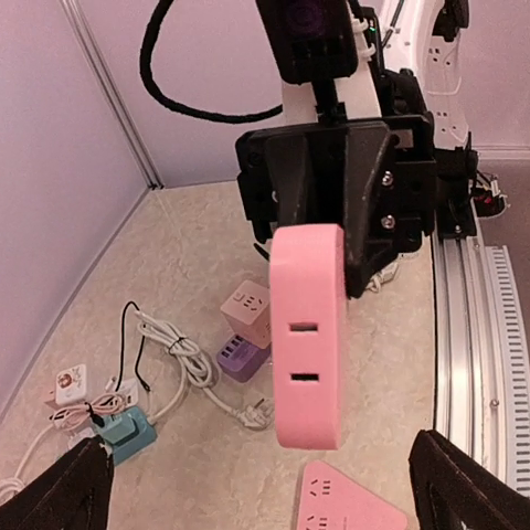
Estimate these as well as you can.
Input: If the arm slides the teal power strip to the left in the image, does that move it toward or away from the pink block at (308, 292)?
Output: Away from.
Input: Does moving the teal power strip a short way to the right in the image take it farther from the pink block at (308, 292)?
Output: No.
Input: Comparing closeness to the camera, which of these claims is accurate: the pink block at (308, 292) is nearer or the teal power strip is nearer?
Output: The pink block is nearer.
